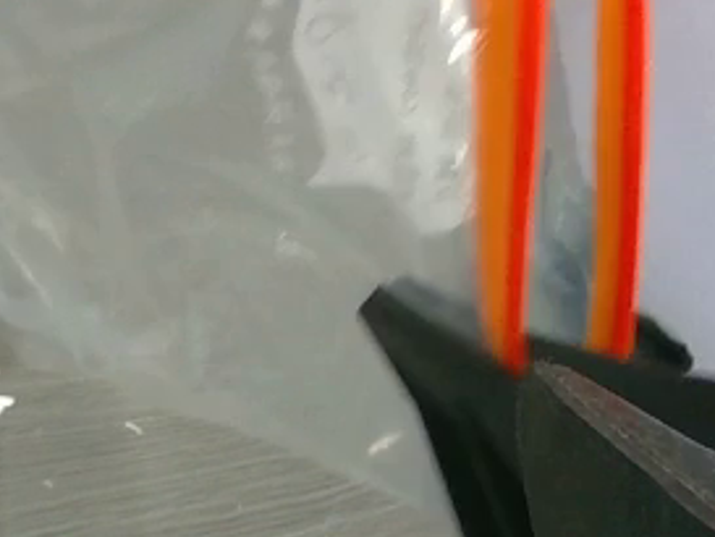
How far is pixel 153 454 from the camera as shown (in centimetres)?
44.3

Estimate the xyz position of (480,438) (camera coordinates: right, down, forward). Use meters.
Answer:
(0.026, 0.037, 0.225)

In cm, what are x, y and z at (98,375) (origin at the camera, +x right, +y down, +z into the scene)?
(-11.0, 4.5, 42.9)

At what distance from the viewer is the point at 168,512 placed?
444 millimetres

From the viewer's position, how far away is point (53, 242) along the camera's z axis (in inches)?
16.49

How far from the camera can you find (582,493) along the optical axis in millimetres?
122

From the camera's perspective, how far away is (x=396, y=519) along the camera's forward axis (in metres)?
0.560

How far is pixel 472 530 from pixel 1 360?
0.742 ft

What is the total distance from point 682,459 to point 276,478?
1.327ft

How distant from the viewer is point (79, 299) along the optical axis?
42.5cm

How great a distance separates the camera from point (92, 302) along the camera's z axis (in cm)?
42.8

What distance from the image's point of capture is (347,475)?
1.750 ft

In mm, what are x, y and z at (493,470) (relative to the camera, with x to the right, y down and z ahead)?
(29, 43, 225)

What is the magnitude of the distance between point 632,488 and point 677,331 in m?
0.744

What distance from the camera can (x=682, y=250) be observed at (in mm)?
815
